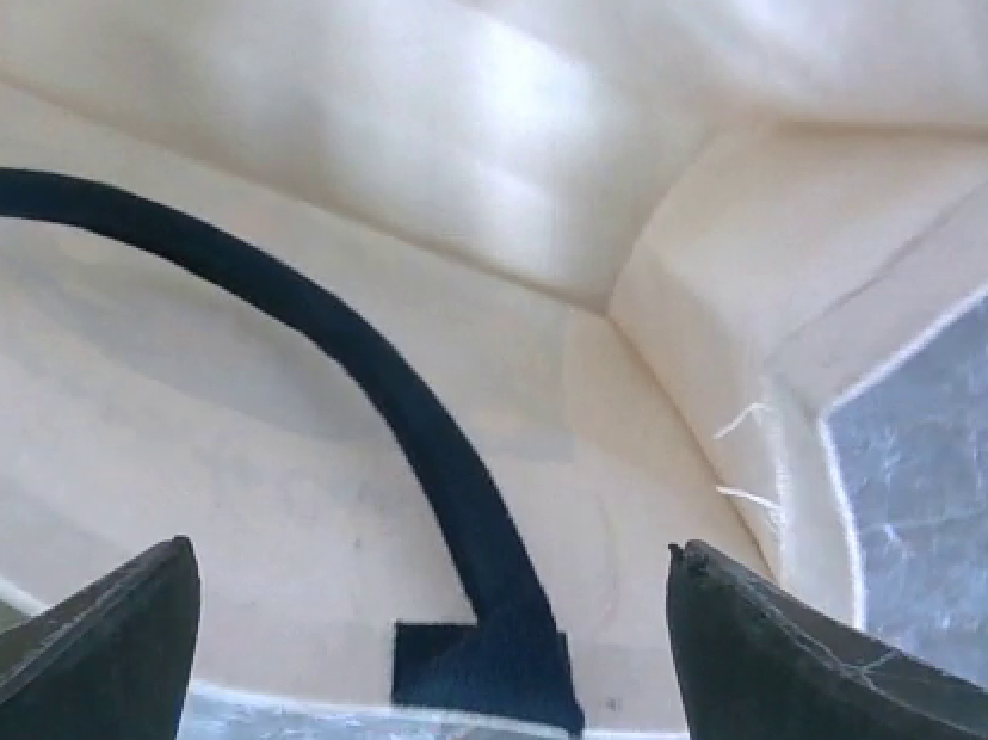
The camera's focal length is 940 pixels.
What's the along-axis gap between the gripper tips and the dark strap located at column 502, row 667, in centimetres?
0.8 centimetres
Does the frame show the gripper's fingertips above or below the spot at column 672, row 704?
above
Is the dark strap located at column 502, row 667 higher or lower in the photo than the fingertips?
lower
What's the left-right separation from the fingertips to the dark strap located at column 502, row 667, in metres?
right: 0.014 metres
